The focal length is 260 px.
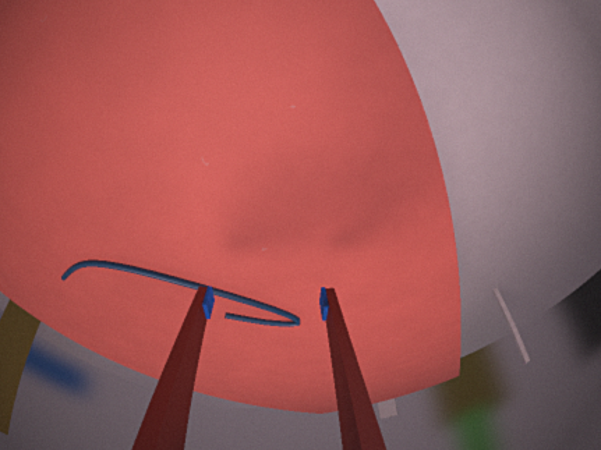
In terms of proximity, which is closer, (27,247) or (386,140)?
(386,140)

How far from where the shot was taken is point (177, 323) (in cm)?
25.6

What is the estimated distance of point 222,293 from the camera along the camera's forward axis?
0.21 meters

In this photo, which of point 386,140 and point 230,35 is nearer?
point 230,35

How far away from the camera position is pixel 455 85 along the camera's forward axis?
0.68 meters

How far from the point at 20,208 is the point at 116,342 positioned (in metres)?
0.28

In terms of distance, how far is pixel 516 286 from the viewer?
176.4 centimetres

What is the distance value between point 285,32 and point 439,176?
0.401 feet

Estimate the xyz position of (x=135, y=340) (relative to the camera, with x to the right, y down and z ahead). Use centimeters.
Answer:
(-23.6, 17.0, 29.9)

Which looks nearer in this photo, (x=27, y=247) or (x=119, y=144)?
(x=119, y=144)

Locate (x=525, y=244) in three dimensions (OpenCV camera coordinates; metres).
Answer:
(1.559, 0.137, 1.334)

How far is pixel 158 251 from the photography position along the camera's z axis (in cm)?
17.5

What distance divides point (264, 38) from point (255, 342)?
0.30 metres

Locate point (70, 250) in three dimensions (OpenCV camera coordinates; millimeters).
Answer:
(-205, 23, 167)

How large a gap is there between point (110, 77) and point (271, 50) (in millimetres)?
81

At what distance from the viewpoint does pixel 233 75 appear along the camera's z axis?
10.2 cm

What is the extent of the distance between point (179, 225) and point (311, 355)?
0.28 metres

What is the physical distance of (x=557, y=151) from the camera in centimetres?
84.2

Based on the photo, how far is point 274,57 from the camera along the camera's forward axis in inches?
3.86

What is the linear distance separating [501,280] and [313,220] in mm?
2209

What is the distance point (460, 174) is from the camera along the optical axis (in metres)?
0.93
